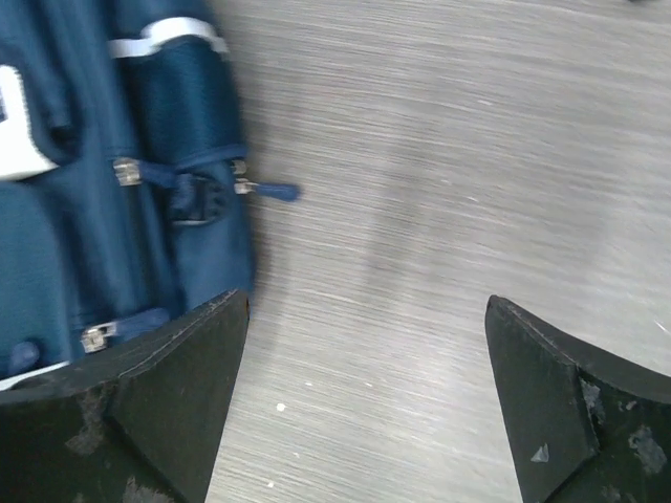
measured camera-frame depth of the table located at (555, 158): 283 millimetres
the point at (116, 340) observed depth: 256 millimetres
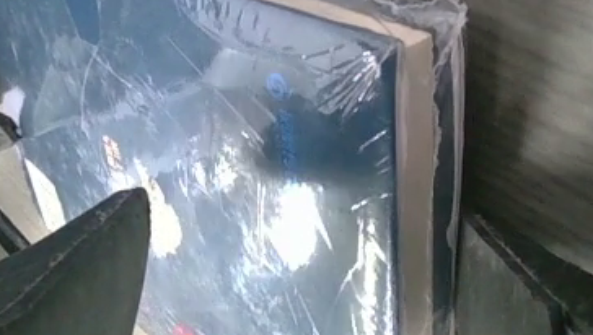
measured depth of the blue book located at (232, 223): 170 millimetres
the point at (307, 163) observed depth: 135 millimetres
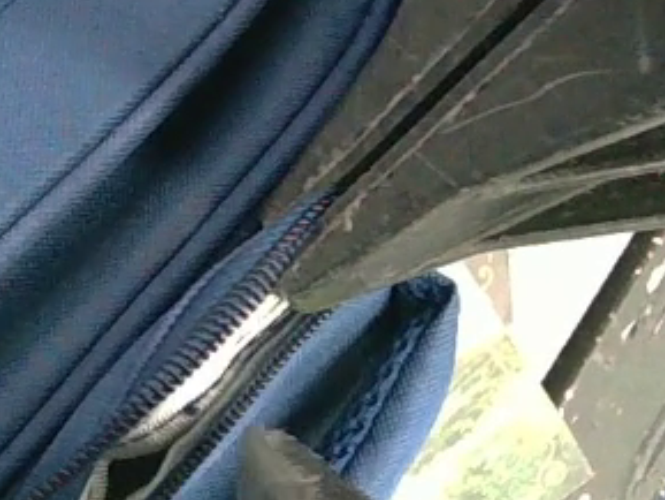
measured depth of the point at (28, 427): 171 millimetres
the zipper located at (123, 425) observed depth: 167 millimetres
